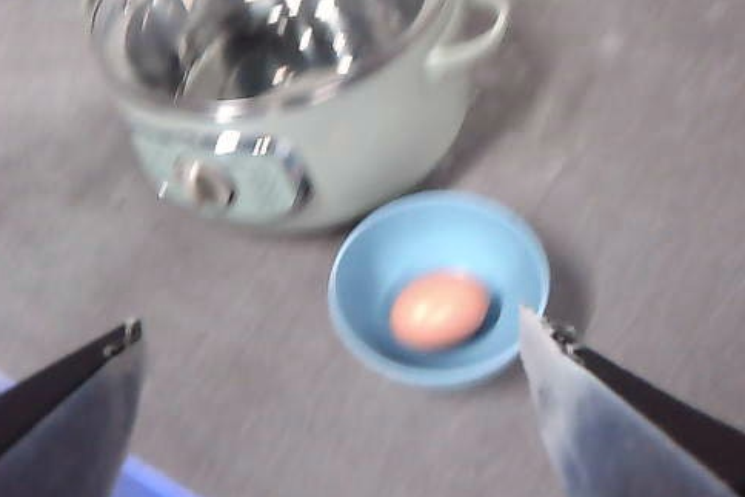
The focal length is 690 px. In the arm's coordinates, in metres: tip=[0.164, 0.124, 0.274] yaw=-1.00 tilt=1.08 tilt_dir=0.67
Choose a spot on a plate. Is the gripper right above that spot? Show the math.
Plate: pixel (413, 237)
Where the gripper would land: below the picture
Error right in the picture ≈ 0.008 m
Error up in the picture ≈ 0.194 m
Picture right, in the arm's axes = (cos(yaw), sin(yaw)) = (cos(-1.00), sin(-1.00)) = (0.540, -0.841)
Picture up, in the arm's axes = (-sin(yaw), cos(yaw)) = (0.841, 0.540)
Move = error right × picture right + error up × picture up = 0.008 × (0.540, -0.841) + 0.194 × (0.841, 0.540) = (0.167, 0.098) m
New position = tip + move = (0.164, 0.124) + (0.167, 0.098) = (0.331, 0.222) m
Length of the move = √(0.167² + 0.098²) = 0.194 m
Lined up (within 0.02 m)? 0.194 ≥ 0.02, so no
